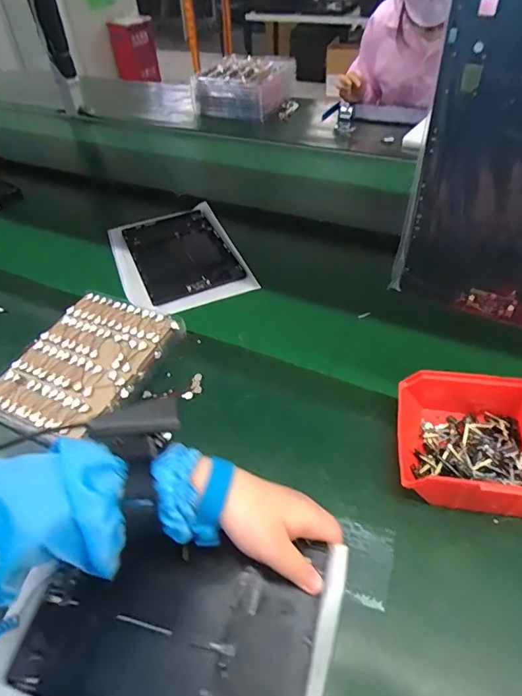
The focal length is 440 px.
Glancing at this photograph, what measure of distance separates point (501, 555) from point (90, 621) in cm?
36.3

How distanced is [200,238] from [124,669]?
2.112 ft

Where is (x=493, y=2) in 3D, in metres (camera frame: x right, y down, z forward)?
(0.126, -0.187, 0.239)

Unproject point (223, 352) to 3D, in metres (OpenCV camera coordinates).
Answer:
(-0.048, 0.006, 0.573)

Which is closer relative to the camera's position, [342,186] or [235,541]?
[235,541]

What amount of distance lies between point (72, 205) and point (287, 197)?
0.52 meters

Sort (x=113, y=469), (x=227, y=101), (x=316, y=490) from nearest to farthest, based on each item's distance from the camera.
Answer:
(x=113, y=469) → (x=316, y=490) → (x=227, y=101)

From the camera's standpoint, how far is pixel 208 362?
0.57m

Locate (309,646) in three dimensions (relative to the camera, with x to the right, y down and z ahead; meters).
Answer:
(0.035, 0.214, 0.320)

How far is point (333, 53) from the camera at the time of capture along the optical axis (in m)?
2.25

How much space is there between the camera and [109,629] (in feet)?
1.18

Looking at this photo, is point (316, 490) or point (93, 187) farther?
point (93, 187)

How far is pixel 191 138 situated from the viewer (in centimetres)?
123.6

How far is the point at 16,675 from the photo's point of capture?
1.143 ft

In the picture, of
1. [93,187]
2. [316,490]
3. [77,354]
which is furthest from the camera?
[93,187]

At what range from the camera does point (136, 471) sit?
333 millimetres

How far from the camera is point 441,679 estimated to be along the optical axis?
354 millimetres

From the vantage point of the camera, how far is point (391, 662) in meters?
0.36

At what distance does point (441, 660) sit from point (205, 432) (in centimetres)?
29.7

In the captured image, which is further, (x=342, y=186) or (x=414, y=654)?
(x=342, y=186)

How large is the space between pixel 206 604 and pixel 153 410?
6.29 inches

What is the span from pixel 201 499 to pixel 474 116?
12.72 inches

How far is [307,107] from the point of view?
4.315 ft
